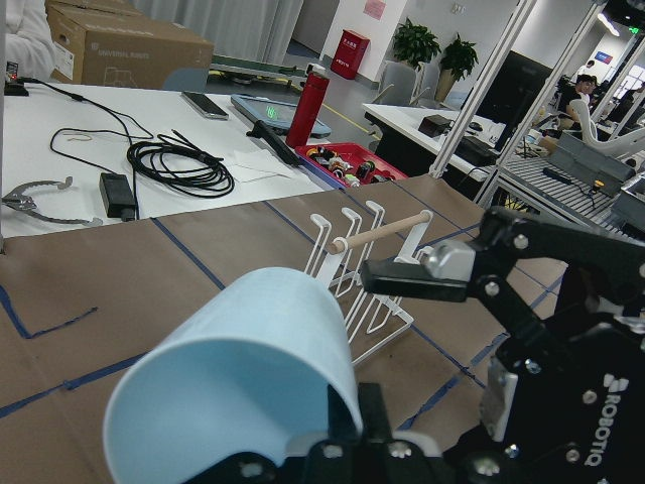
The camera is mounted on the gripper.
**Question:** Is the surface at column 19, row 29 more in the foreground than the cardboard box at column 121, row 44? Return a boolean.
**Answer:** True

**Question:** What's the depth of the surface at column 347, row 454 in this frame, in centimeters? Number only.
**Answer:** 11.2

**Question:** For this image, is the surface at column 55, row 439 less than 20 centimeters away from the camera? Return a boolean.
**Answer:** False

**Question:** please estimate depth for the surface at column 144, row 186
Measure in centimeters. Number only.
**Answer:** 93.8

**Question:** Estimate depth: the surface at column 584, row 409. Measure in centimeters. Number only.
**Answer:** 17.4

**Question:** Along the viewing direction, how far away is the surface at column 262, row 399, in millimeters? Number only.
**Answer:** 171

